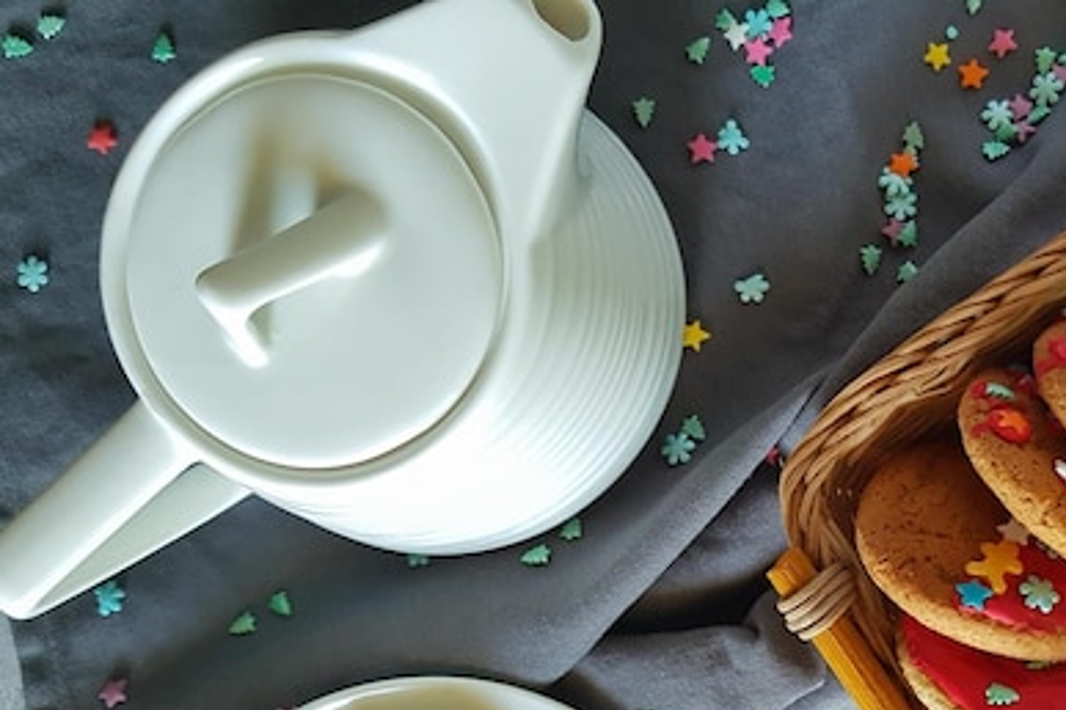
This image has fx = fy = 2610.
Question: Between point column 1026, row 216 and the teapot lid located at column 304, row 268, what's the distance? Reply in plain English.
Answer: Estimated: 204 mm.

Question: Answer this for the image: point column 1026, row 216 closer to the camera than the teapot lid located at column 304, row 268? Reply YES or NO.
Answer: NO

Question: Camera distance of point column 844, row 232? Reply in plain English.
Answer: 671 mm or so.

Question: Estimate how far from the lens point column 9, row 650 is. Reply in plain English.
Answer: Looks like 698 mm.

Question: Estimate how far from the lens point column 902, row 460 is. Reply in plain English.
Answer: It's 615 mm away.

